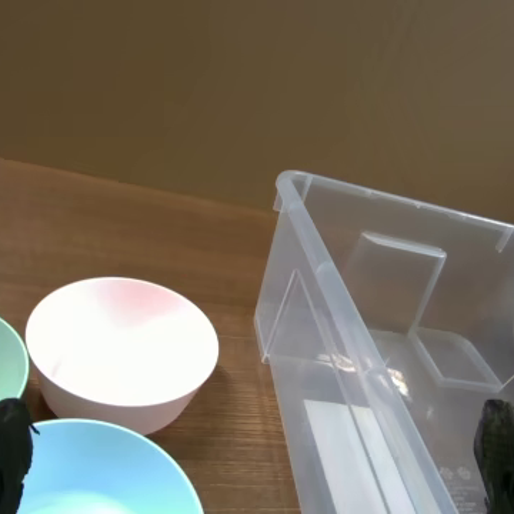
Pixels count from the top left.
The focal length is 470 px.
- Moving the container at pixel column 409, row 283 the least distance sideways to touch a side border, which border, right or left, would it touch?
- Right
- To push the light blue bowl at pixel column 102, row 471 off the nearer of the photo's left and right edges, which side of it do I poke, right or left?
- Right
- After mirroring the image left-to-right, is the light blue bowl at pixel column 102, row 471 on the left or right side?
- Right
